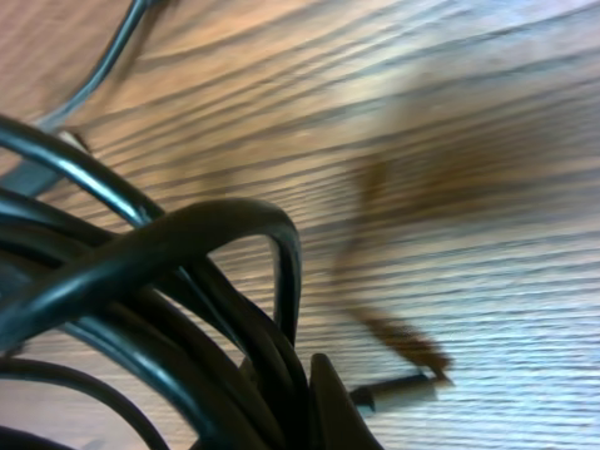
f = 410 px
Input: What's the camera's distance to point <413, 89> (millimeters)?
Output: approx. 113 millimeters
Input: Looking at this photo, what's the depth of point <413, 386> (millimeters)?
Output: approx. 137 millimeters
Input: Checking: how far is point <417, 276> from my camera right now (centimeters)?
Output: approx. 12.7 centimeters
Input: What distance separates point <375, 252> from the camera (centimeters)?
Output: approx. 13.0 centimeters
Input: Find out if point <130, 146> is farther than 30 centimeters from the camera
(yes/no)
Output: no
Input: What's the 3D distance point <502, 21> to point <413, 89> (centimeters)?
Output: approx. 2.6 centimeters
